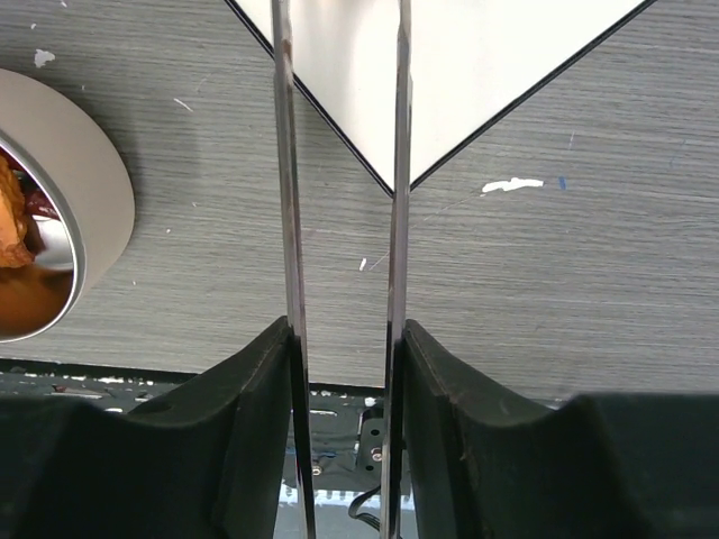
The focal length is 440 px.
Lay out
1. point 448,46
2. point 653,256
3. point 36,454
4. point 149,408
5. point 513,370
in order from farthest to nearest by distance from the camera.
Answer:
1. point 513,370
2. point 653,256
3. point 448,46
4. point 149,408
5. point 36,454

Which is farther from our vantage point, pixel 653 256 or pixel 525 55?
pixel 653 256

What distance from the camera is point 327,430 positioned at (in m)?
0.325

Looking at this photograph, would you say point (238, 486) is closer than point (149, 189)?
Yes

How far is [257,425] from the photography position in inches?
3.36

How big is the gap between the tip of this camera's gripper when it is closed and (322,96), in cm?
10.6

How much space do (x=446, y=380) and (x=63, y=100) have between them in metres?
0.214

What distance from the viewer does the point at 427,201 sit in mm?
236

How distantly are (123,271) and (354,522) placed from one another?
0.936 ft

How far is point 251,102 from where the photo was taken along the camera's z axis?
212 millimetres

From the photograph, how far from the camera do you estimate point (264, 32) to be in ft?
0.596

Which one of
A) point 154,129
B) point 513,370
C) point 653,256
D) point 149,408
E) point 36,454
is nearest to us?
point 36,454

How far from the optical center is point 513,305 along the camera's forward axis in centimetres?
26.9

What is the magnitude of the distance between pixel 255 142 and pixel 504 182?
130 mm

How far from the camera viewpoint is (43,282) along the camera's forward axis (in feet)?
0.802

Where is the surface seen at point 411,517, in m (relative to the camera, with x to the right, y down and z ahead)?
(0.049, 0.205, 0.371)

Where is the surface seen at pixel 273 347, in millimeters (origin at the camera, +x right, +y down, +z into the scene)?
(-20, 18, 112)

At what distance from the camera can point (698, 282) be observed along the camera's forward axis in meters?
0.259

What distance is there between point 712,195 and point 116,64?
30.8 centimetres

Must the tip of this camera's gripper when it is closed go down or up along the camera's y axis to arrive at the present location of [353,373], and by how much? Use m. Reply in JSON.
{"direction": "down", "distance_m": 0.049}

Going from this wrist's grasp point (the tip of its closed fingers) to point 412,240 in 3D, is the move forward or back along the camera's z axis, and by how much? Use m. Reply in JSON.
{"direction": "forward", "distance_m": 0.098}

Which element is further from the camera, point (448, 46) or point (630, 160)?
point (630, 160)

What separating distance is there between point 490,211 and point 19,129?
21.5 centimetres

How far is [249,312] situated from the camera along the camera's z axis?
0.274 metres

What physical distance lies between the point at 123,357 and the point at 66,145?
0.519 ft

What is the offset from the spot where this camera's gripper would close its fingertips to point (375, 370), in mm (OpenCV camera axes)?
(17, 46, 147)

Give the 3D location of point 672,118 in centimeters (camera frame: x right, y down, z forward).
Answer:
(15.5, -7.6, 21.3)
